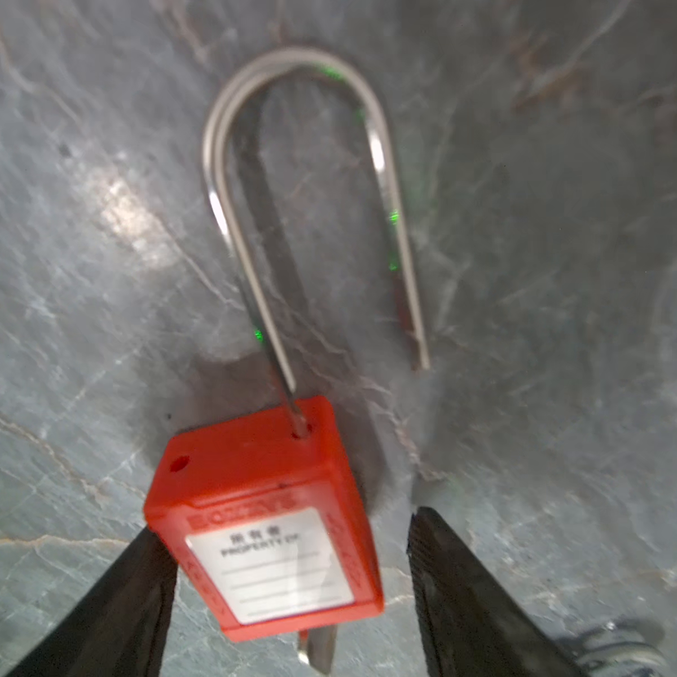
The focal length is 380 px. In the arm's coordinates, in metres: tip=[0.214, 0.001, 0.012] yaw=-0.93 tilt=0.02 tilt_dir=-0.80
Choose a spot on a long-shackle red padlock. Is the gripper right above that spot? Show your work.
Long-shackle red padlock: at (267, 515)
Where the gripper would land: (289, 540)
Error right in the picture ≈ -0.004 m
Error up in the picture ≈ 0.024 m
Picture right, in the arm's axes = (cos(yaw), sin(yaw)) = (cos(-0.93), sin(-0.93)) = (0.598, -0.802)
Picture up, in the arm's axes = (-sin(yaw), cos(yaw)) = (0.802, 0.598)
Move = error right × picture right + error up × picture up = -0.004 × (0.598, -0.802) + 0.024 × (0.802, 0.598) = (0.017, 0.018) m
New position = tip + move = (0.214, 0.001) + (0.017, 0.018) = (0.231, 0.019) m
Length of the move = √(0.017² + 0.018²) = 0.025 m
Lined up (within 0.02 m)? 0.025 ≥ 0.02, so no
